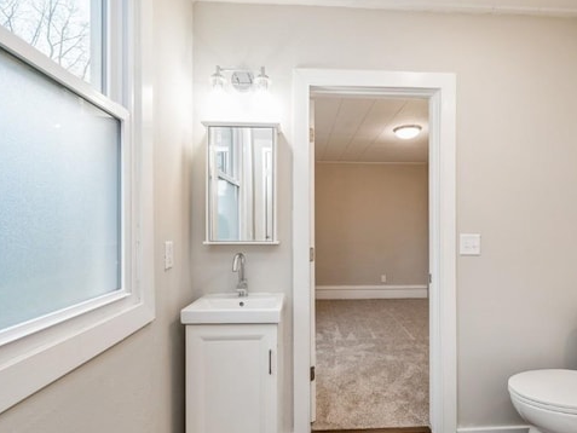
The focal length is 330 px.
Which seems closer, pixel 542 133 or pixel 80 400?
pixel 80 400

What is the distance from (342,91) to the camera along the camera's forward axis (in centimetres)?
187

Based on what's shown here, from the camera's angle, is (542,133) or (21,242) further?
(542,133)

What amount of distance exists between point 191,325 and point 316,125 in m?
2.67

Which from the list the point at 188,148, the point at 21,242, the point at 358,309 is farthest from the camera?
the point at 358,309

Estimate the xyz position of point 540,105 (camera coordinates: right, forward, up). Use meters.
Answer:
(1.46, 1.81, 0.64)

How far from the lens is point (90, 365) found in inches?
37.2

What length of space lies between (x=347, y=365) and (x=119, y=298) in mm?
2215

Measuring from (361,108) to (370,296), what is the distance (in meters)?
3.41

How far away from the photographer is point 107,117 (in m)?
1.14

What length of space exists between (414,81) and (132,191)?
60.9 inches

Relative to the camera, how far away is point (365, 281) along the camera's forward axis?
5459 millimetres

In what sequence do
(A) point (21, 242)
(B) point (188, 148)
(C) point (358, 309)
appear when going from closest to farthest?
(A) point (21, 242), (B) point (188, 148), (C) point (358, 309)

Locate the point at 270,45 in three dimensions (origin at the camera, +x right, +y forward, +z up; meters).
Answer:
(-0.09, 1.88, 0.95)

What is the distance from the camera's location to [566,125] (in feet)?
5.91

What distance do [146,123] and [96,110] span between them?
22 centimetres

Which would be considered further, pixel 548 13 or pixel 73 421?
pixel 548 13

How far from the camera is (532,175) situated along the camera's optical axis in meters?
1.80

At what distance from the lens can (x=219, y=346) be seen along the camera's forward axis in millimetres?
1494

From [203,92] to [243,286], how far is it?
3.52 feet

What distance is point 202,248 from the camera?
185 cm

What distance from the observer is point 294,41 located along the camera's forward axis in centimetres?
187

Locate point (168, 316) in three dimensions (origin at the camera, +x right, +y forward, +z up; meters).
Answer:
(-0.52, 1.50, -0.44)
